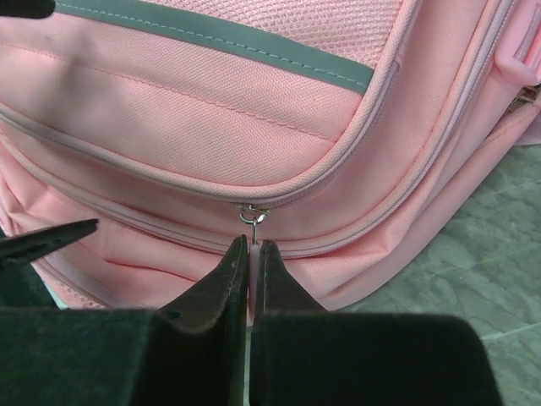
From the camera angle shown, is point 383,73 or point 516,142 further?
point 516,142

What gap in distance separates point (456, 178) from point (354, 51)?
0.10m

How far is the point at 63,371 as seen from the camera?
1.19 inches

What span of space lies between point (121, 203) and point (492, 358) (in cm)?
21.5

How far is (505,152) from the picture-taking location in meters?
0.19

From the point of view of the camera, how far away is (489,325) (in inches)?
8.04

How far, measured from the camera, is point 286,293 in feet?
0.29

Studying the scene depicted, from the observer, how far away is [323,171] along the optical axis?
0.423ft

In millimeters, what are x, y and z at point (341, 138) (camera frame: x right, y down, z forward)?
(25, -22, 126)

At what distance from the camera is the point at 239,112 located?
13.1 cm

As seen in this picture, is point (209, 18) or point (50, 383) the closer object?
point (50, 383)

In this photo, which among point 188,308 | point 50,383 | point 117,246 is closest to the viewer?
point 50,383

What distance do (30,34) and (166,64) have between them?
7.5cm

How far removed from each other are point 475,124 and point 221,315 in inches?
5.73

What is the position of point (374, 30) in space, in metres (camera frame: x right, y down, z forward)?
(0.035, -0.058, 0.124)

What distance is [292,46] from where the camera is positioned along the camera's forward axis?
0.407 feet

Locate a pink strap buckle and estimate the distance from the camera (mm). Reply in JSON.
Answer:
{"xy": [535, 47], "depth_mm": 148}

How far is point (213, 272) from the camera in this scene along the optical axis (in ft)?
0.35
